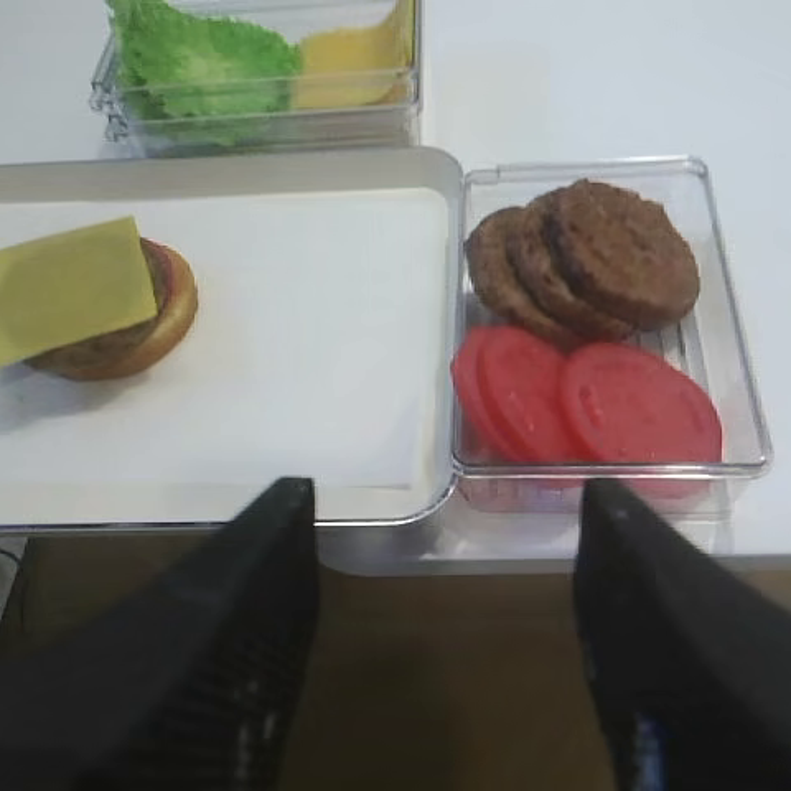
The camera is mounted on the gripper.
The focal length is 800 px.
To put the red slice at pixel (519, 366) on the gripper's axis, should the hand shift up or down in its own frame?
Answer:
In the end effector's frame, pointing straight at the red slice at pixel (519, 366) requires the gripper to move down.
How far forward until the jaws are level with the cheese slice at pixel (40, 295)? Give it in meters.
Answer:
0.303 meters along the approach axis.
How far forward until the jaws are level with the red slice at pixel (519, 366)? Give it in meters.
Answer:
0.242 meters along the approach axis.
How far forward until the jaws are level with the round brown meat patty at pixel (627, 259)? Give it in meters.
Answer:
0.295 meters along the approach axis.
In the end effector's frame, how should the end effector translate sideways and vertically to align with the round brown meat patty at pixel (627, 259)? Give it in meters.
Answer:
To line the gripper up with the round brown meat patty at pixel (627, 259) in its own frame, it should move 0.092 meters to the right and 0.030 meters down.
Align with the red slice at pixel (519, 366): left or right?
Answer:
I'd say right.
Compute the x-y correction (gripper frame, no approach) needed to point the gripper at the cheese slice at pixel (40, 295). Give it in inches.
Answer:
In the tool frame, pointing the fingers straight at the cheese slice at pixel (40, 295) calls for a shift of 8.3 inches to the left and 2.0 inches down.
